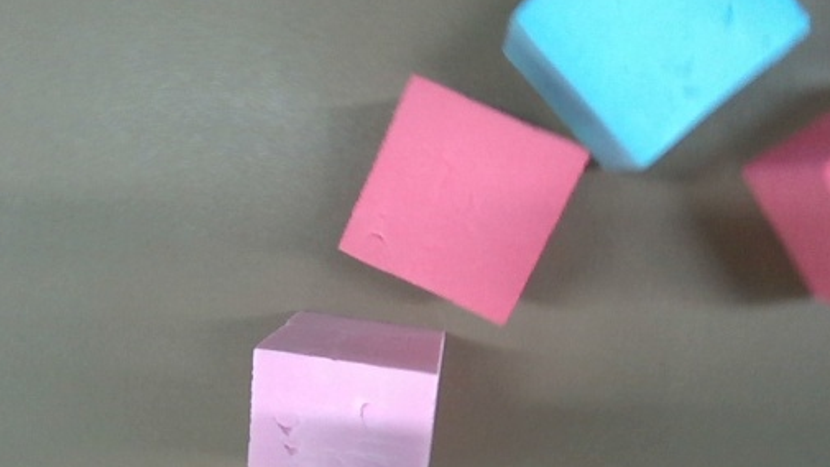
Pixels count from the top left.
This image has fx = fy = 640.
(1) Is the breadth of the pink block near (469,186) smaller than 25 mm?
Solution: No
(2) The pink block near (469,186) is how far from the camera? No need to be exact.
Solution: Its depth is about 20 cm.
